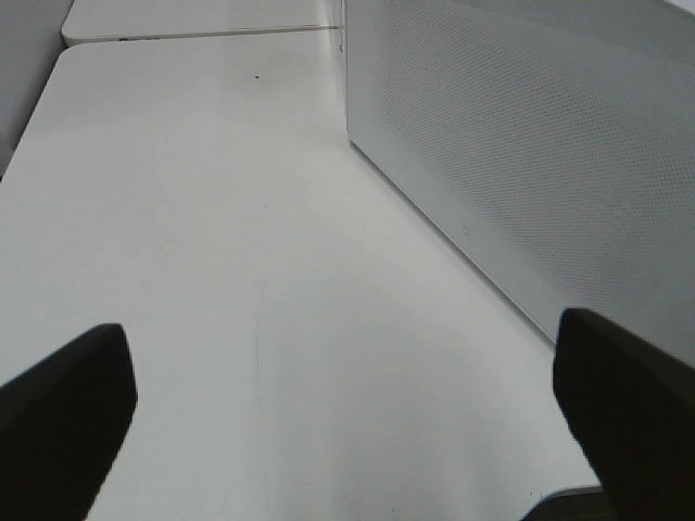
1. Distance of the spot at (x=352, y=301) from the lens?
Roughly 426 mm.
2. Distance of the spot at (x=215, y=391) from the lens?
Roughly 379 mm.
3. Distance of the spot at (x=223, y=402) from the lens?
Roughly 373 mm.
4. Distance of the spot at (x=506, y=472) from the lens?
Roughly 340 mm.
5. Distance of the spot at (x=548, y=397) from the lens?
Roughly 372 mm.
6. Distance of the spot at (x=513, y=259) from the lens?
Roughly 393 mm.
